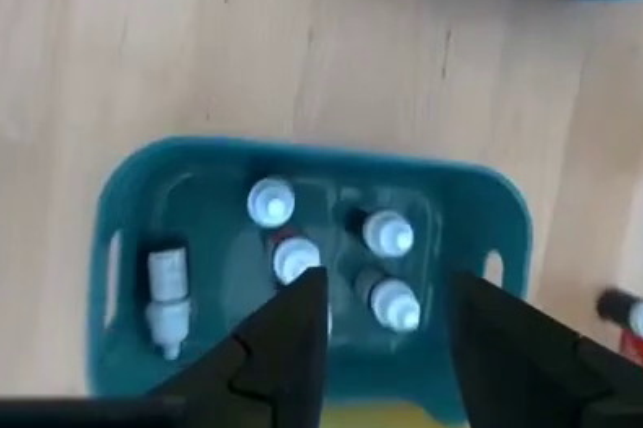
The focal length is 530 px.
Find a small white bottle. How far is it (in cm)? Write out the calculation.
Location: (386, 227)
Opposite edges: (369, 216), (406, 253)
Apparent size = √((406 - 369)² + (253 - 216)²) = 52 px
Real size ≈ 2.1 cm
Depth = focal length · real size / apparent size = 530 · 2.1 / 52 = 21.4 cm
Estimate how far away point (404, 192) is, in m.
0.25
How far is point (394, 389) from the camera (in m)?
0.22
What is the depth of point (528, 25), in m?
0.26
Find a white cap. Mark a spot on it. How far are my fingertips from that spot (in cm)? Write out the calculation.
Where the fingertips would meet: pixel (393, 292), depth ≈ 10.9 cm
White cap: pixel (271, 197), depth ≈ 19.4 cm
Forward = object depth - fingertip depth = 19.4 - 10.9 = 8.5 cm
Right of the fingertips ≈ -3.6 cm
Down from the fingertips ≈ -2.0 cm
Distance = √(forward² + right² + down²) = √(8.5² + (-3.6)² + (-2.0)²) = 9.4 cm
